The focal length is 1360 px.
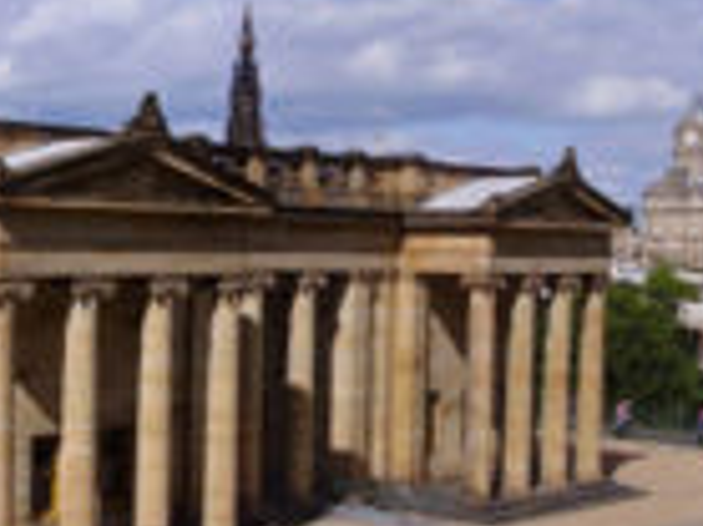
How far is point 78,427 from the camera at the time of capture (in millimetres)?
24509

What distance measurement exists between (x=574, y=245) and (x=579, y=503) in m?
6.79

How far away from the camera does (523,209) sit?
37.4m

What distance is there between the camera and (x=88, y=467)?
2487cm

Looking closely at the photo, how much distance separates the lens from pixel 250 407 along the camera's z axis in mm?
32871

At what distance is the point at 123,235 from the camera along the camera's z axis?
2553cm

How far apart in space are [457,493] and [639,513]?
4.76 m

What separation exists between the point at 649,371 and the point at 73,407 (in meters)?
43.4

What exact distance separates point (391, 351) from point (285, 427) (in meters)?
3.64

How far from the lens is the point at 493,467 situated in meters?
38.1

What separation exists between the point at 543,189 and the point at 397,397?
6375mm

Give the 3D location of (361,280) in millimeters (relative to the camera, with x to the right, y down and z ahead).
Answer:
(14, 445, 36096)

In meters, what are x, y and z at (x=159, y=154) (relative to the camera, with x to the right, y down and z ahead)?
(-3.61, -2.06, 26.07)

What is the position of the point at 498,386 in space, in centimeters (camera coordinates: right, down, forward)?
(351, 335, 4031)

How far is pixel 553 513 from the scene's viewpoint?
38.7m

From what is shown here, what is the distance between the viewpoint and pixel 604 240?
40.1m

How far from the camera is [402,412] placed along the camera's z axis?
37159 mm

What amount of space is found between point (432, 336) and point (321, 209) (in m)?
6.86
